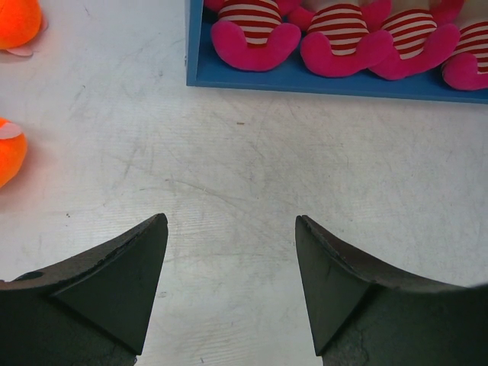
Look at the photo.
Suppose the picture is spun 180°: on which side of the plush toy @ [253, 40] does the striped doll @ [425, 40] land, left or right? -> left
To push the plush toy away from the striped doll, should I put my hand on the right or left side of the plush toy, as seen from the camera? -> right
